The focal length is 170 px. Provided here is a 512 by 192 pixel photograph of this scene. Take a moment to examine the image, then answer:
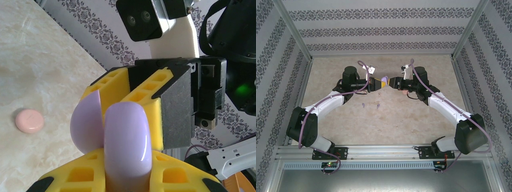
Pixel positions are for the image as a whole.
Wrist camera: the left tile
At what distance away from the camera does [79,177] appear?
7.1cm

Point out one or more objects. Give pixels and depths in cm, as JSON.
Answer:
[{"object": "purple case", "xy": [125, 141], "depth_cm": 6.5}]

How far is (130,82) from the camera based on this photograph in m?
0.164

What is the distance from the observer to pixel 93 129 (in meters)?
0.091

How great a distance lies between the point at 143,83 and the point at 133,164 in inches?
2.68

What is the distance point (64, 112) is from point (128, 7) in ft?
1.058

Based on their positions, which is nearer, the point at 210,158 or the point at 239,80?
the point at 239,80

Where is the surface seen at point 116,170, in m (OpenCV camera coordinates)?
(-0.004, 0.028, 0.064)

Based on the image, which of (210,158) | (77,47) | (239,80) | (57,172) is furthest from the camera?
(77,47)

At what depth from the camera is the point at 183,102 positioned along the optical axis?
0.113m

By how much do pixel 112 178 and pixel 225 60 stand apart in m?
0.120

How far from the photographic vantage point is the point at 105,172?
0.067m

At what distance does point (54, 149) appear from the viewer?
332 mm

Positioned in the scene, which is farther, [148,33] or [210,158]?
[210,158]

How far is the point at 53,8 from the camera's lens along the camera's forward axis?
0.681 meters

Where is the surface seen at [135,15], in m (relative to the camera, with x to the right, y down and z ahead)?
(0.006, -0.069, 0.146)

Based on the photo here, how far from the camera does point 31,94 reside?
372mm

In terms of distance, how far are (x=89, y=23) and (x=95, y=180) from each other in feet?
2.308
